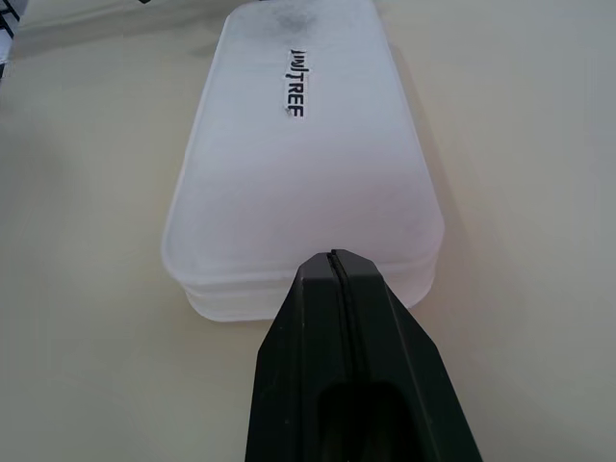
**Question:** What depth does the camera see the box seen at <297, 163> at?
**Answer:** 11.7 centimetres

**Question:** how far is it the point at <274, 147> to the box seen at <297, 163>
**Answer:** 1.1 centimetres

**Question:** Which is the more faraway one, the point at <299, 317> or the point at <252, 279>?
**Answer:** the point at <252, 279>

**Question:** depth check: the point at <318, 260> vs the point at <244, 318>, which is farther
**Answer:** the point at <244, 318>

